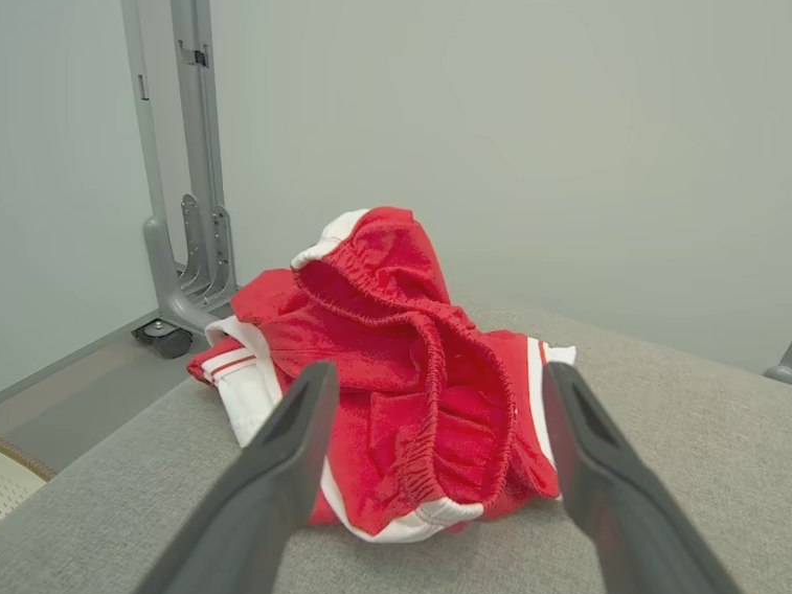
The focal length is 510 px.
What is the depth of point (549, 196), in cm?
73.4
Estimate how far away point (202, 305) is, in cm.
97.1
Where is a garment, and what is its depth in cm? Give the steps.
Position in the image: (458, 411)
Edge pixels: (255, 279), (525, 503)
Span in pixels = √((525 − 255)² + (503 − 279)²) = 351 px
True span ≈ 20.5 cm
Depth = focal length × true span ÷ span in pixels = 510 × 20.5 ÷ 351 = 29.8 cm
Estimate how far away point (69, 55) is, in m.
0.64
